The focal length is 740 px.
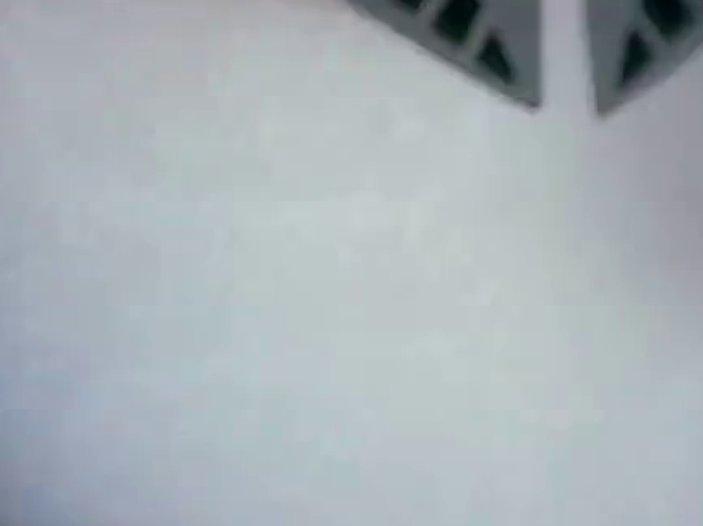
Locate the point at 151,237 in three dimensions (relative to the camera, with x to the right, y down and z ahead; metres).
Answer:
(-0.050, -0.006, 0.182)

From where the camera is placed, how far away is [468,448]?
0.592 ft

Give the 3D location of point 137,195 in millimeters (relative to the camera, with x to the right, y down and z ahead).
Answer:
(-53, -17, 182)

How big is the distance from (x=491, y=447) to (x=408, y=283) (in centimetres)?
4.4

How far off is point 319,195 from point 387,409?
5.5 cm

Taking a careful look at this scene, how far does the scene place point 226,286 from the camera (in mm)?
181

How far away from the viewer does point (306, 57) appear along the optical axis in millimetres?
184

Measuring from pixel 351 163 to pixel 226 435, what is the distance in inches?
2.90

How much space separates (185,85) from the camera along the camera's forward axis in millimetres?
183

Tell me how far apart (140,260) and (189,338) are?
0.075 ft

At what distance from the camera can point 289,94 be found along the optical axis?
0.602 ft

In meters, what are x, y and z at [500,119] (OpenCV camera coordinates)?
(0.037, -0.036, 0.184)

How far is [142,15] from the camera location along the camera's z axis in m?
0.184

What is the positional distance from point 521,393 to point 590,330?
0.074 ft

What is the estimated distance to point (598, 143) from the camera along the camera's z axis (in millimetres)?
184

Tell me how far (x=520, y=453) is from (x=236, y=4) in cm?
13.1

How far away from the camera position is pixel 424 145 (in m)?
0.183

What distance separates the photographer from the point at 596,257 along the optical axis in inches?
7.19
